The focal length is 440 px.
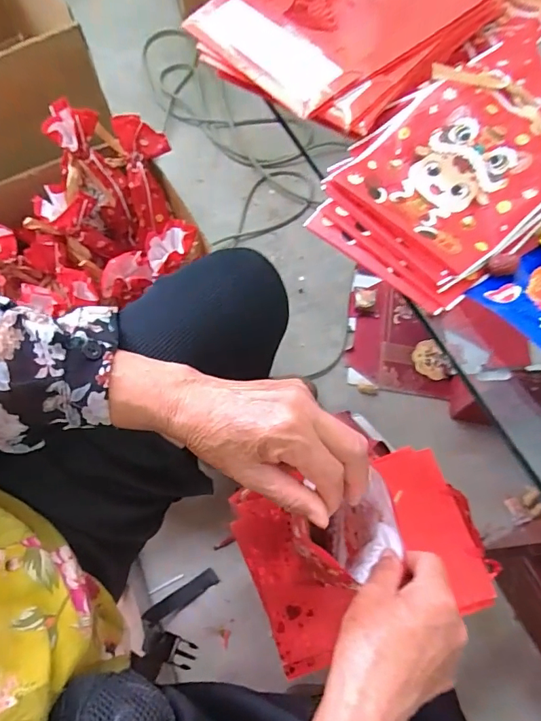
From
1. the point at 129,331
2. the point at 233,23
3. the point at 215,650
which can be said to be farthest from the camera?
the point at 215,650

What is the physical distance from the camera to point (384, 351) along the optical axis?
89.5 centimetres

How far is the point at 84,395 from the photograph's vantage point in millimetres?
285

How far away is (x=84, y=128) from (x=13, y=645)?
1.905 feet

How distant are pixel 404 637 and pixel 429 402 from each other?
64.7 centimetres

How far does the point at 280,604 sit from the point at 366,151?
1.615 feet

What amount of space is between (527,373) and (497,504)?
10.10 inches

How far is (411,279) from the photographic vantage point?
384 millimetres

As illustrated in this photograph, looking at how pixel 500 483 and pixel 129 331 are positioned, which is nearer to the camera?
pixel 129 331

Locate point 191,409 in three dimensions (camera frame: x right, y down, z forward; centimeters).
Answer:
(-5.3, 3.4, 28.8)

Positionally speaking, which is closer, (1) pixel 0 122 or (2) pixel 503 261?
(2) pixel 503 261

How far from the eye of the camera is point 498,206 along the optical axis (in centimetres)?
40.1

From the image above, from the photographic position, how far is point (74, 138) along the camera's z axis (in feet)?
1.913

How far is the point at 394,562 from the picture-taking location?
32.0 cm

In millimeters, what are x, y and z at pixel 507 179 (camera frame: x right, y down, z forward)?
(199, -148, 404)

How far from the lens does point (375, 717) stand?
220 mm

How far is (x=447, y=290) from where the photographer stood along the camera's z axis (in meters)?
0.375

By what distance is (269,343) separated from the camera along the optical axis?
41.4 centimetres

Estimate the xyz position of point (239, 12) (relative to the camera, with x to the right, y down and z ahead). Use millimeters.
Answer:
(-33, -353, 505)

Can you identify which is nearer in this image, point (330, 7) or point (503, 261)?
point (503, 261)

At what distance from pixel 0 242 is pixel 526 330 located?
0.600 metres

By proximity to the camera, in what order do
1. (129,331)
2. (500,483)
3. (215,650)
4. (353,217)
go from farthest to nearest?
(500,483)
(215,650)
(353,217)
(129,331)

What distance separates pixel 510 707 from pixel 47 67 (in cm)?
111.7
